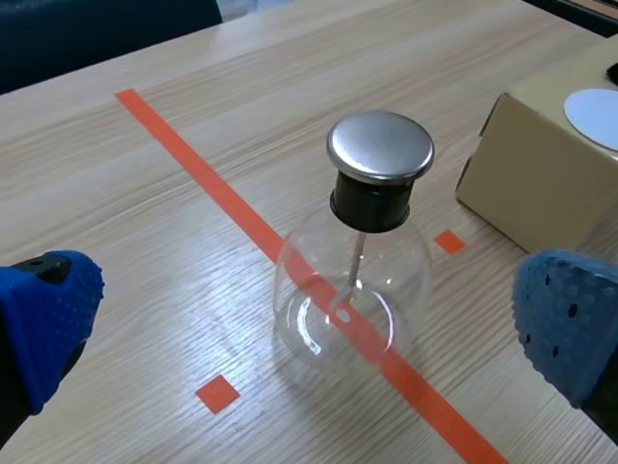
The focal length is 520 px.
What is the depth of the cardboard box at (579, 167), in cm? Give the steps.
Physical size ≈ 11.0 cm
Endpoints: (534, 77), (605, 218)
Size in pixels = √((605 - 534)² + (218 - 77)²) = 158 px
Distance from the camera = focal length × physical size / size in pixels = 520 × 11.0 / 158 = 36.2 cm
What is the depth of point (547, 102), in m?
0.353
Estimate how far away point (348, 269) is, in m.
0.274
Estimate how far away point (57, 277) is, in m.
0.098
